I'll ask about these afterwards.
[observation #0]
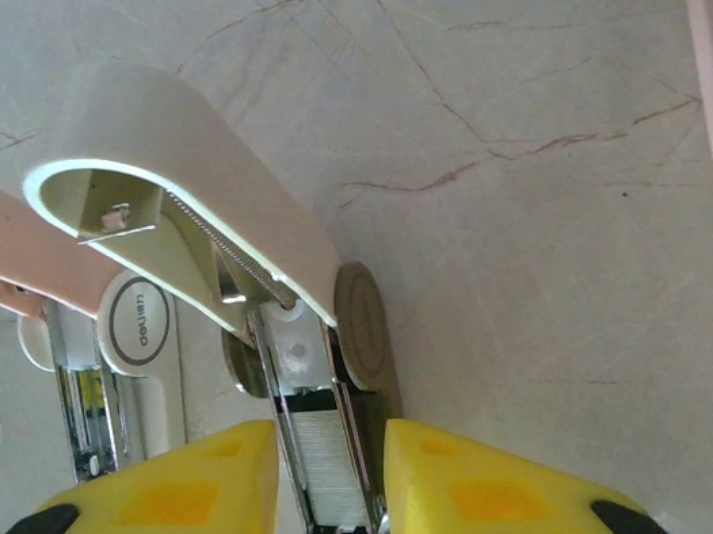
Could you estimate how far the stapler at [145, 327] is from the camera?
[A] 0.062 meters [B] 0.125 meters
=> B
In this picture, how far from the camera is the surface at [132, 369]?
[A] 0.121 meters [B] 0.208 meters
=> A
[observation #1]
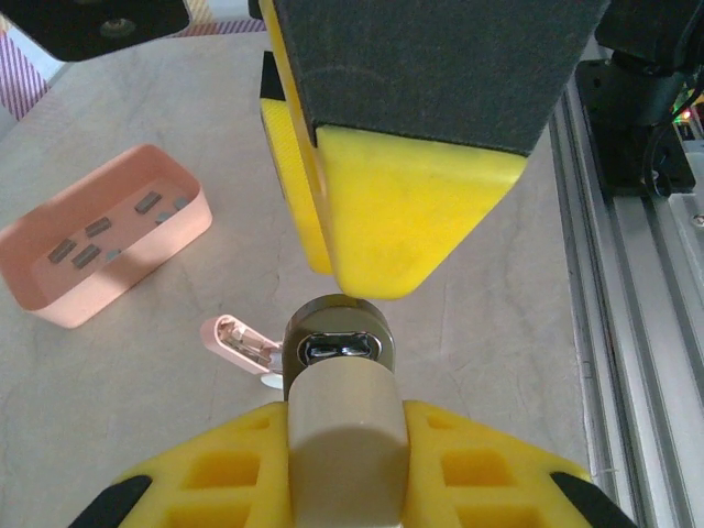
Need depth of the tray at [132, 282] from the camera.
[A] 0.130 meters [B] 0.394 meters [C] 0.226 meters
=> B
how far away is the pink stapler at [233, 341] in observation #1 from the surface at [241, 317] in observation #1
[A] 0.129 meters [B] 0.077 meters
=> B
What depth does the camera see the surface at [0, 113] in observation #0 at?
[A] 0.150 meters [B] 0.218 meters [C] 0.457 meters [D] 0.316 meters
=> A
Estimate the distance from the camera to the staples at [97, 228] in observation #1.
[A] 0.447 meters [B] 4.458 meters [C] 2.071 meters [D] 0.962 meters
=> A
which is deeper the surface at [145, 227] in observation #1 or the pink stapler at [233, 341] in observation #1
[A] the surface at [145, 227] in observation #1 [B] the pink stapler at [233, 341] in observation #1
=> A
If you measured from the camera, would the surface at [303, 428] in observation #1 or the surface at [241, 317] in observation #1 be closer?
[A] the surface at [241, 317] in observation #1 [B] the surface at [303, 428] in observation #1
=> B
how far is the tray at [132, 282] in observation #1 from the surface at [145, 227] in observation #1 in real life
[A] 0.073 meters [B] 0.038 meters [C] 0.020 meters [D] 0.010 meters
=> A
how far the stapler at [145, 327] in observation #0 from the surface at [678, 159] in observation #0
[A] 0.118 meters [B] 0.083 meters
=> A
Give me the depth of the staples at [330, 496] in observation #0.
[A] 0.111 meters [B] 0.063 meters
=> A
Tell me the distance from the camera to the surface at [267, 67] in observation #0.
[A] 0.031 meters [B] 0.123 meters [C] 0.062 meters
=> B
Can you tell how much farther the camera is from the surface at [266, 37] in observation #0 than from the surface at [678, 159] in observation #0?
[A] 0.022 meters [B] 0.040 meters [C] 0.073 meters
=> A
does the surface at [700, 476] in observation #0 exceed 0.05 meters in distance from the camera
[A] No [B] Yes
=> B
